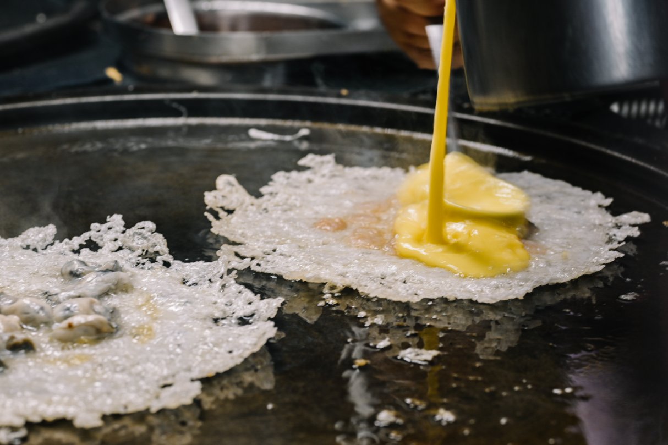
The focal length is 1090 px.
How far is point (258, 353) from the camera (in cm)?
52.1
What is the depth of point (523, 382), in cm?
50.5
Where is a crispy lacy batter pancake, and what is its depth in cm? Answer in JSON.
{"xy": [361, 234], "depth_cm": 62.5}
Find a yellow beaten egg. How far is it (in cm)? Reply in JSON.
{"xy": [465, 220], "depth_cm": 60.1}
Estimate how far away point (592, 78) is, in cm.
47.9
